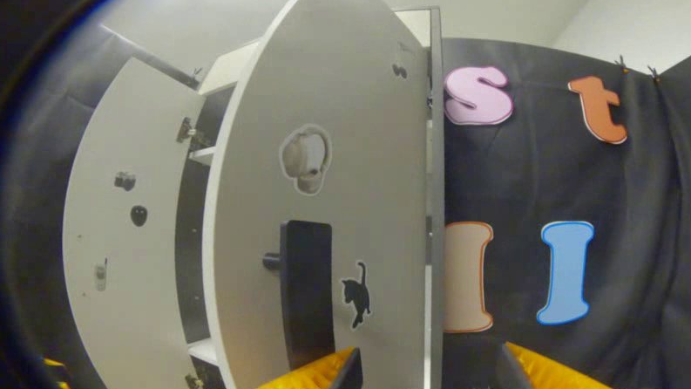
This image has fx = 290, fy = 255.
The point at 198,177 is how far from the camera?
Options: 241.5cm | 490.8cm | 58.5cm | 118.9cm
58.5cm
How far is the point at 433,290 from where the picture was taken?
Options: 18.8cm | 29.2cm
29.2cm
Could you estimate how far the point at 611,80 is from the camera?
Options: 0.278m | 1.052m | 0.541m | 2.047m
0.541m
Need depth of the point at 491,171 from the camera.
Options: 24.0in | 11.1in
24.0in
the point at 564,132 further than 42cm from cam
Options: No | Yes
Yes
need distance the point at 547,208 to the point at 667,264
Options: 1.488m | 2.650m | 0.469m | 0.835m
0.469m
